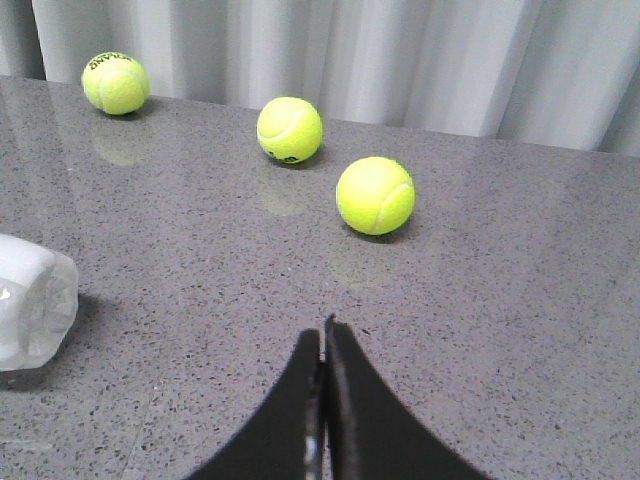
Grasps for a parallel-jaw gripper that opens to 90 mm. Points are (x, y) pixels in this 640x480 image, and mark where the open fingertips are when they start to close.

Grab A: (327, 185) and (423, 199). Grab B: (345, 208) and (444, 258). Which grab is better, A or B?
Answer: A

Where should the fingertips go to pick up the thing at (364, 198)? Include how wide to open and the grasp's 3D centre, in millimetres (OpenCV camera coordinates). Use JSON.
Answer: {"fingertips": [[323, 195], [427, 207]], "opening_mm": 88, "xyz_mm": [49, -23, 411]}

